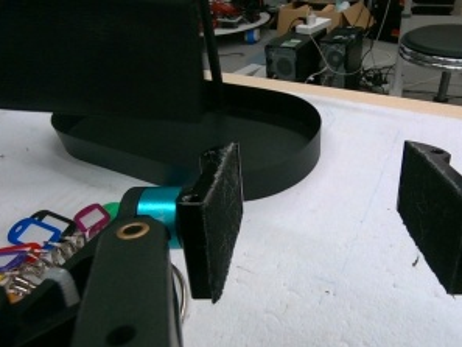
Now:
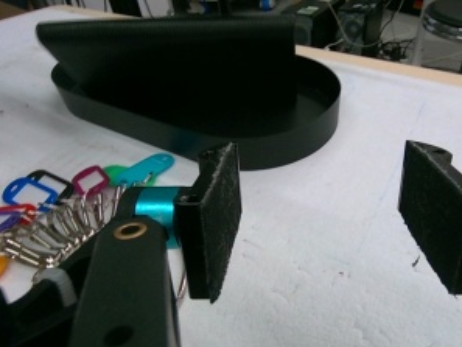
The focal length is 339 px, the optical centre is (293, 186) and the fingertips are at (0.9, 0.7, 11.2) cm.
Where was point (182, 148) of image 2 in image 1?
[177, 184]
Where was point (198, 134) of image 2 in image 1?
[190, 169]
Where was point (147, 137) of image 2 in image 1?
[143, 175]
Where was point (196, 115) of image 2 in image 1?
[188, 152]
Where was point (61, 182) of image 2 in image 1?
[64, 221]
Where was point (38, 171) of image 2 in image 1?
[40, 212]
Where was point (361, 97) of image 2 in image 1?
[341, 128]
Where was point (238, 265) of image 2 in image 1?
[233, 290]
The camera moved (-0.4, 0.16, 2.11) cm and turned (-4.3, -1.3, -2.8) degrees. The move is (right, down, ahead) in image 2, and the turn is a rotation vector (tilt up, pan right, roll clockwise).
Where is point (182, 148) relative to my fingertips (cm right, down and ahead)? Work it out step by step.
In image 1: (177, 184)
Lens distortion: small
Without the rotation = (177, 184) rotated by (4.3, 1.3, 2.8) degrees = (186, 153)
Shift in y = 153 - 148 = 5 px, too small to triangulate
Depth by eye ≈ 25.9 cm
Right of the camera = (x - centre x) * depth / focal length = (182 - 293) * 25.9 / 339 = -8.5 cm
Down from the camera = (y - centre y) * depth / focal length = (148 - 186) * 25.9 / 339 = -2.9 cm
From the fingertips = (right, down, depth) - fingertips = (-8.5, -2.9, 25.9) - (0.9, 0.7, 11.2) = (-9.4, -3.6, 14.7) cm
Is that point where the fingertips would close? no
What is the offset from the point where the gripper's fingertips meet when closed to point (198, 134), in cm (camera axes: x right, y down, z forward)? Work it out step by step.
In image 1: (190, 169)
Lens distortion: small
Without the rotation = (190, 169) rotated by (4.3, 1.3, 2.8) degrees = (199, 139)
Shift in y = 139 - 134 = 5 px, too small to triangulate
Depth by eye ≈ 24.0 cm
Right of the camera = (x - centre x) * depth / focal length = (198 - 293) * 24.0 / 339 = -6.7 cm
Down from the camera = (y - centre y) * depth / focal length = (134 - 186) * 24.0 / 339 = -3.7 cm
From the fingertips = (right, down, depth) - fingertips = (-6.7, -3.7, 24.0) - (0.9, 0.7, 11.2) = (-7.6, -4.4, 12.8) cm
Is that point where the fingertips would close? no
